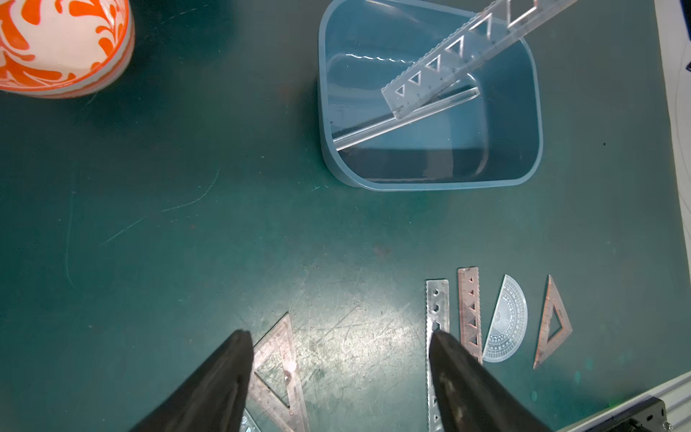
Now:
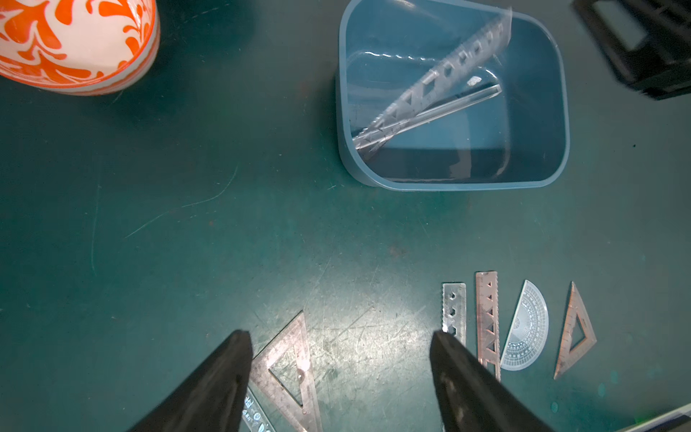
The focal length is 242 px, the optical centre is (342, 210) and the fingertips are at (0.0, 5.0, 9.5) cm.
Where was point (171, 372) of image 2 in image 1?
[153, 380]
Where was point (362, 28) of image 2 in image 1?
[342, 31]
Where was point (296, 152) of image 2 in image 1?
[279, 154]
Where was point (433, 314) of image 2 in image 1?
[418, 311]
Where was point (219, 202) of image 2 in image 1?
[201, 206]
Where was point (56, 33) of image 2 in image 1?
[23, 33]
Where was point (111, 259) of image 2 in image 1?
[87, 266]
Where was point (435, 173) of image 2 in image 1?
[417, 173]
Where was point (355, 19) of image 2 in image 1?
[335, 21]
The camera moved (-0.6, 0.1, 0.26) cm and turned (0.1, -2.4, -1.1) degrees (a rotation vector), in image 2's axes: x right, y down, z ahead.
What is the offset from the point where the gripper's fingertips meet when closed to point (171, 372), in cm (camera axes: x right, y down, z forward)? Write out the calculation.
Same point in image 1: (153, 380)
Lens distortion: small
Corrected for the turn = (153, 380) rotated by (-0.1, 2.4, 1.1) degrees = (166, 372)
Disparity in x = 166 - 171 = -5 px, too small to triangulate
Depth ≈ 20.9 cm
Right of the camera ≈ -14.9 cm
Down from the camera ≈ 13.1 cm
Offset = (right, down, depth) - fingertips = (-14.9, 13.1, 20.9) - (0.0, 5.0, 9.5) = (-14.9, 8.1, 11.4) cm
Between the fingers? no
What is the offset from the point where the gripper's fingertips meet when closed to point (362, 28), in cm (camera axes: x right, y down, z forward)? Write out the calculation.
Same point in image 1: (342, 31)
Lens distortion: small
Corrected for the turn = (342, 31) rotated by (-0.1, 2.4, 1.1) degrees = (356, 32)
Disparity in x = 356 - 362 = -6 px, too small to triangulate
Depth ≈ 23.3 cm
Right of the camera ≈ 1.9 cm
Down from the camera ≈ -16.4 cm
Offset = (right, down, depth) - fingertips = (1.9, -16.4, 23.3) - (0.0, 5.0, 9.5) = (1.9, -21.4, 13.8) cm
Between the fingers? no
